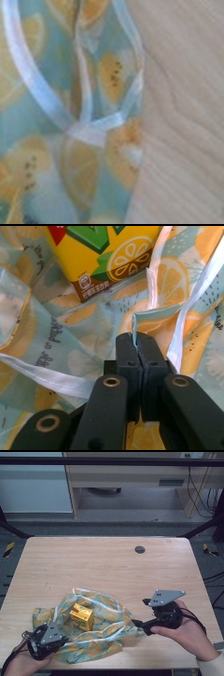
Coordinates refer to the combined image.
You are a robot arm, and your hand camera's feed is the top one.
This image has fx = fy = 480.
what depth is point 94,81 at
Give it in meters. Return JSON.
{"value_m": 0.26}
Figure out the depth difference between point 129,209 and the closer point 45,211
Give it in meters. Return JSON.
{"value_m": 0.05}
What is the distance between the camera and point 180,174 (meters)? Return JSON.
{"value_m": 0.26}
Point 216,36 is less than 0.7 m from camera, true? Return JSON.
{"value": true}
